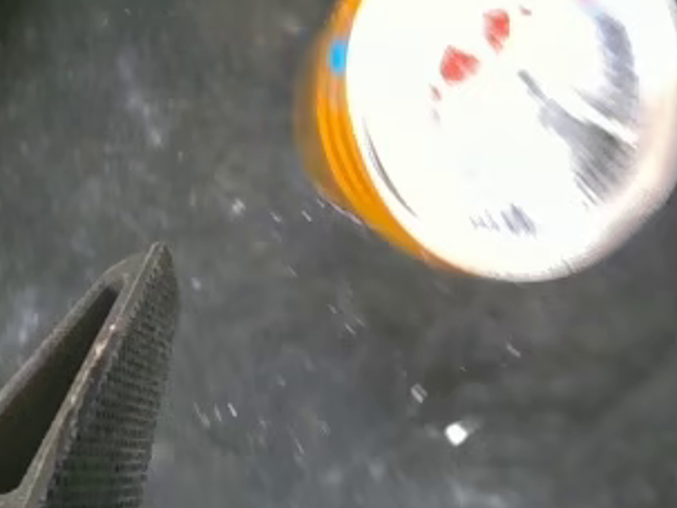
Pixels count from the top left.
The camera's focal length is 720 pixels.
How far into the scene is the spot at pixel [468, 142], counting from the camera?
0.120 m.
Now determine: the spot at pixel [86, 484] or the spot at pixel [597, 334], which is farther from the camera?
The spot at pixel [597, 334].
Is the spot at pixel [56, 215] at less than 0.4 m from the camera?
Yes.
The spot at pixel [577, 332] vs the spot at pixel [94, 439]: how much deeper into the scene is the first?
0.136 m.
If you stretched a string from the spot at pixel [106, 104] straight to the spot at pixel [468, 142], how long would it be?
0.115 m.
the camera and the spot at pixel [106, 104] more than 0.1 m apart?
Yes.
